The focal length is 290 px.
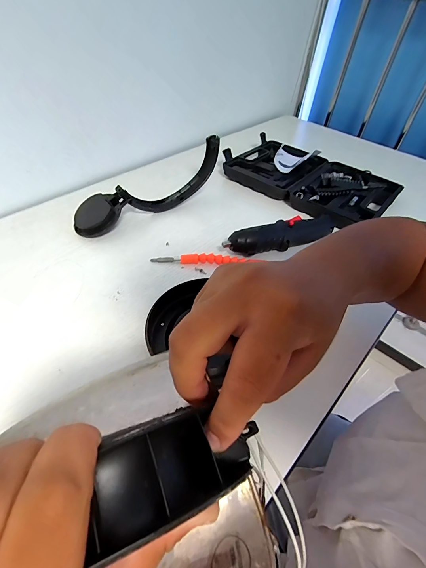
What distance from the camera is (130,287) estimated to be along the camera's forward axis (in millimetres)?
428

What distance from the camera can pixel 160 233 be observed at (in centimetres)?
51.7

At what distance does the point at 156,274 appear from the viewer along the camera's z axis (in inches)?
17.63

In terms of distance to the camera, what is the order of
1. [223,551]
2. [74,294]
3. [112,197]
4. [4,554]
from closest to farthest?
1. [4,554]
2. [223,551]
3. [74,294]
4. [112,197]

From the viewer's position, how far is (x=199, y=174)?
22.55 inches

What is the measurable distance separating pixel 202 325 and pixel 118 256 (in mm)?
384

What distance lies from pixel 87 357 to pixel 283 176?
0.560 metres

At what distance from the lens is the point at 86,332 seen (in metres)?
0.373

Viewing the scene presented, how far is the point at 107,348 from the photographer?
14.14 inches

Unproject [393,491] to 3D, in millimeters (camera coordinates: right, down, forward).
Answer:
(143, 164, 228)

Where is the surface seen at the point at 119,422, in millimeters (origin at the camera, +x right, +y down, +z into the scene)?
(-51, 75, 157)

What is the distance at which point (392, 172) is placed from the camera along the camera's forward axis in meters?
0.875

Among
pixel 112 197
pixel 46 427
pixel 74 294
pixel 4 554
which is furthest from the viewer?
pixel 112 197

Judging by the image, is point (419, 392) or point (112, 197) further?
point (112, 197)

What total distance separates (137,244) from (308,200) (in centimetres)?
33.9

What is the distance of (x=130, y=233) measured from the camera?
0.511 meters

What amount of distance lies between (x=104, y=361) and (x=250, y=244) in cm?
27.3

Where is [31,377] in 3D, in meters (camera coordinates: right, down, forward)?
(-0.208, 0.107, 0.330)

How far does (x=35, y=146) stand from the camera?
1.720ft

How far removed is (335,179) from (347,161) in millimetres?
373

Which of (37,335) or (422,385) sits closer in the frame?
(422,385)

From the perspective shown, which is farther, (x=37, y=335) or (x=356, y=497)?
(x=37, y=335)

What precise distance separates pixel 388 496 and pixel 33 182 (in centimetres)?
68.6
